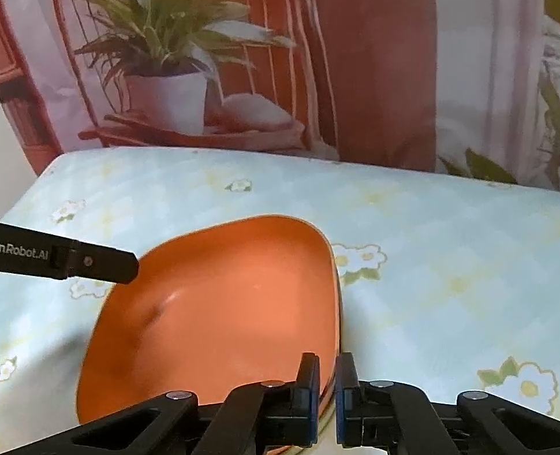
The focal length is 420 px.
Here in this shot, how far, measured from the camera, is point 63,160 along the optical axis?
53.9 centimetres

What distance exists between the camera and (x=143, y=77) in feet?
1.712

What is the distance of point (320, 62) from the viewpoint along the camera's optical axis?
407mm

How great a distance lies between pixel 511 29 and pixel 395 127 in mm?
158

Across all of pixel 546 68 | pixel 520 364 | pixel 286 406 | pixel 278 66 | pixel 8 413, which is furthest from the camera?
pixel 278 66

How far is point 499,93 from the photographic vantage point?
337 millimetres

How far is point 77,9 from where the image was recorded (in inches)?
19.31

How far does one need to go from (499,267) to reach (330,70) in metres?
0.255

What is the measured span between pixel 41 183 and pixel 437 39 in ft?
1.588

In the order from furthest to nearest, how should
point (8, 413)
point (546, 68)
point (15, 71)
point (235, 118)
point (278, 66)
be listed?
point (15, 71) → point (235, 118) → point (278, 66) → point (546, 68) → point (8, 413)

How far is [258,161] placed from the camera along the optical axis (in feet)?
1.380

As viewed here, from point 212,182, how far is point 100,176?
16.0 centimetres

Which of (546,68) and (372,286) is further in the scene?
(546,68)

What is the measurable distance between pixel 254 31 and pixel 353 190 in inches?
7.90

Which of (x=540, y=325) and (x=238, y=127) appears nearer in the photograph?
(x=540, y=325)

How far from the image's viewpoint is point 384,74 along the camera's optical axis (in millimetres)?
384

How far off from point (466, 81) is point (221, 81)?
265mm

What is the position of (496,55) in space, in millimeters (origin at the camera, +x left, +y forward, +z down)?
(-179, 316, -152)

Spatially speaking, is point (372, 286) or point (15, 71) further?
point (15, 71)

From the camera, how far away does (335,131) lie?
458 millimetres

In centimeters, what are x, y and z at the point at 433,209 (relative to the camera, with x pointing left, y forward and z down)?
(-11.5, 31.5, -1.4)

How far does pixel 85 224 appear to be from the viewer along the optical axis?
393 mm

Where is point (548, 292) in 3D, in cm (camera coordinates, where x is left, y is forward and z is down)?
(-16.6, 23.1, 3.8)
